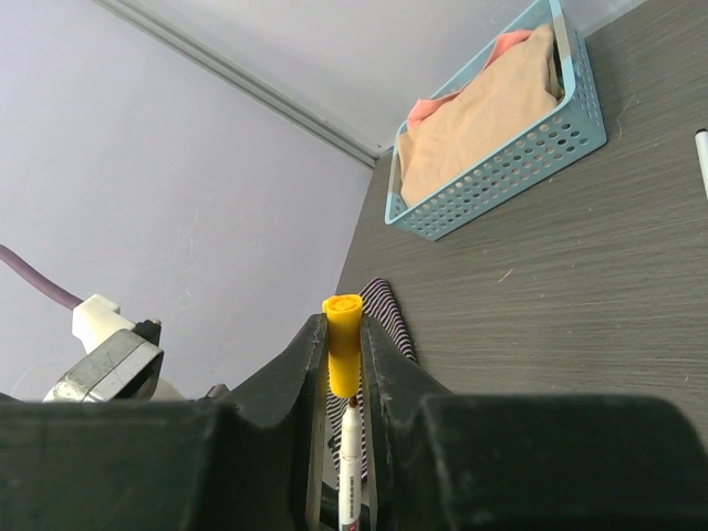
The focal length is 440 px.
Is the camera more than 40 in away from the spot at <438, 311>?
No.

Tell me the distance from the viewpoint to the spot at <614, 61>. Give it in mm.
494

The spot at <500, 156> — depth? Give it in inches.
19.1

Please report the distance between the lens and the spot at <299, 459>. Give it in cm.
6.9

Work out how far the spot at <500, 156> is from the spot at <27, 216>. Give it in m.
0.708

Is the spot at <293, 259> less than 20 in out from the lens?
No.

